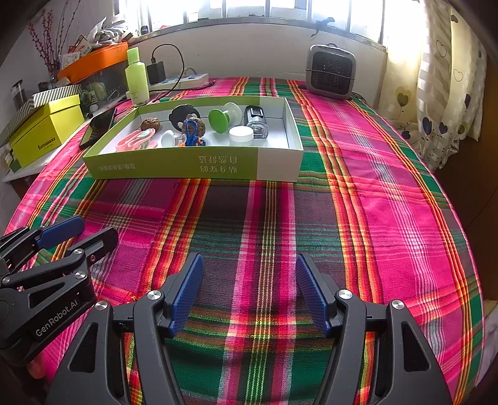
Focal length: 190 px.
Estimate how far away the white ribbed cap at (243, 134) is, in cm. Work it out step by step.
Physical size ~ 2.6 cm
Edge pixels: (229, 134), (253, 134)
Apparent size = 253 - 229 = 24 px
Depth = focal length * physical size / apparent size = 190 * 2.6 / 24 = 20.6 cm
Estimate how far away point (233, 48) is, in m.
0.466
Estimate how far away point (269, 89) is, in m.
0.383
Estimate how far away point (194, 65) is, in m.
0.512
